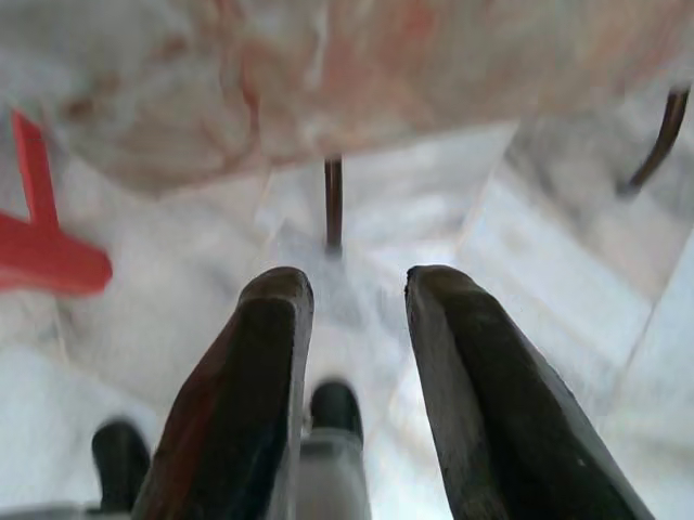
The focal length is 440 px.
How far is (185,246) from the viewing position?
669mm

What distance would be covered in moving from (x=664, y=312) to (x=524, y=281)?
8.66 inches

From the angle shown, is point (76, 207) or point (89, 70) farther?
point (76, 207)

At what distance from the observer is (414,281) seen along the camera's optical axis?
0.096m

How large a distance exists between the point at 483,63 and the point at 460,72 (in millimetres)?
19

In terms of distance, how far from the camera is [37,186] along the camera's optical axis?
1.822 feet

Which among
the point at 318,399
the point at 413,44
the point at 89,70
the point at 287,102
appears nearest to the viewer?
the point at 89,70

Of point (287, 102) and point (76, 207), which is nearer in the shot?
point (287, 102)

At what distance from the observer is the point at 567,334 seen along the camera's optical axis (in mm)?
664

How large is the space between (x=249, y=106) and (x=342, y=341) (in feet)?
1.308

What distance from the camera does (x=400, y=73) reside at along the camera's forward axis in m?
0.345

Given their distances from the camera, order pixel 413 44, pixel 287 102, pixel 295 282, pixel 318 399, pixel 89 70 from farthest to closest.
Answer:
pixel 318 399, pixel 287 102, pixel 413 44, pixel 89 70, pixel 295 282

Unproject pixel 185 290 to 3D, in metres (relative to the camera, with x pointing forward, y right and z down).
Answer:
(0.660, -0.243, 0.051)

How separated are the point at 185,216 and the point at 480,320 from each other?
66.7 centimetres

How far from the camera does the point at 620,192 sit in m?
0.683

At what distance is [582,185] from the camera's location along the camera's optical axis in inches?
26.97

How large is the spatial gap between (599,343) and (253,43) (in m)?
0.646

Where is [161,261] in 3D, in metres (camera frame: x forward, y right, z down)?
(0.667, -0.284, 0.007)

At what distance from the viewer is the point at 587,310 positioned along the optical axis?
0.667 meters

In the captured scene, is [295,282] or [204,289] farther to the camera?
[204,289]

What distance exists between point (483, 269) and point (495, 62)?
1.210ft

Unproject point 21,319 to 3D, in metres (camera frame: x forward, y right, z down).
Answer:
(0.657, -0.491, 0.093)

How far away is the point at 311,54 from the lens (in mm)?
300
